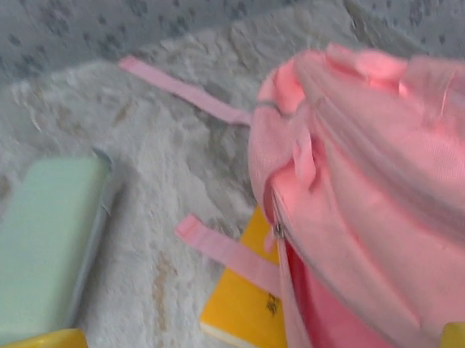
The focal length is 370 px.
Prompt: A lid slides in horizontally and hides the loose pink strap seen at (x=180, y=89) only after hiding the yellow-orange book seen at (x=253, y=303). From which side of the image does it enter: left or right?
Response: right

Prompt: Picture this frame reflected across its horizontal center line. On which side of the loose pink strap seen at (x=180, y=89), right or left, does the yellow-orange book seen at (x=253, y=303) land?
Response: right

Prompt: Cutting the print down the middle and keeping only the right piece, would you still have most of the case seen at (x=34, y=247)?
Response: no

Prompt: A helper must lay a rope straight from the camera to one object. Which requires the longest rope, the loose pink strap seen at (x=180, y=89) or the yellow-orange book seen at (x=253, y=303)?
Response: the loose pink strap

